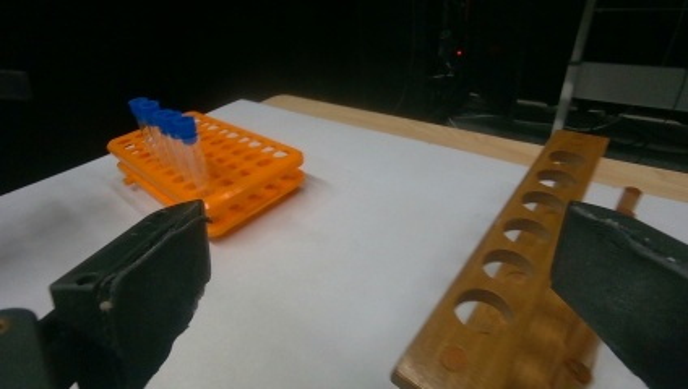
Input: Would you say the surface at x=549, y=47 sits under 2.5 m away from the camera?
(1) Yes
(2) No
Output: 1
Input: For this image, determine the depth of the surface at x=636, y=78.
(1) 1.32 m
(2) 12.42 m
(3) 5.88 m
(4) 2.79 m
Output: 1
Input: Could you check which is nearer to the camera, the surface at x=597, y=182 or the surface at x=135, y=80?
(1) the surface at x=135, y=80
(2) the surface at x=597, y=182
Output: 2
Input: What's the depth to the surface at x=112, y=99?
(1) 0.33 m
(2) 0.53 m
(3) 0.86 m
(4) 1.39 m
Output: 3
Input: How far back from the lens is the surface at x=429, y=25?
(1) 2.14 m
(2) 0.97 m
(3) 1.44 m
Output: 3
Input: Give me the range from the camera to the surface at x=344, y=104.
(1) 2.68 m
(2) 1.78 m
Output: 2
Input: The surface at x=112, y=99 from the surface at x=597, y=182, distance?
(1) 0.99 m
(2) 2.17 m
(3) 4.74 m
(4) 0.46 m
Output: 1
